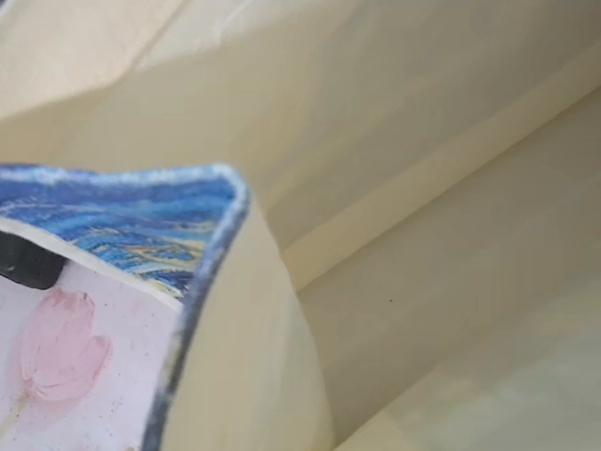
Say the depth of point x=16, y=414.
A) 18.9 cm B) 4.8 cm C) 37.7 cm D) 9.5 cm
C

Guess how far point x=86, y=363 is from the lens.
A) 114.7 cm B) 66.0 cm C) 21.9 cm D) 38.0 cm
D

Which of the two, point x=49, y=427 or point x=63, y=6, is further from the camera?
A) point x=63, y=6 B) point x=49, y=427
B

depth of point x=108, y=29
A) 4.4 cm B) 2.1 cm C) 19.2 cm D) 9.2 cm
D

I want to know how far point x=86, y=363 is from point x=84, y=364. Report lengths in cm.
0.3 cm

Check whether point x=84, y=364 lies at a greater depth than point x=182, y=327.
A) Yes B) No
A

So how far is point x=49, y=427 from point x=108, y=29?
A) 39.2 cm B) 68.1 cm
A

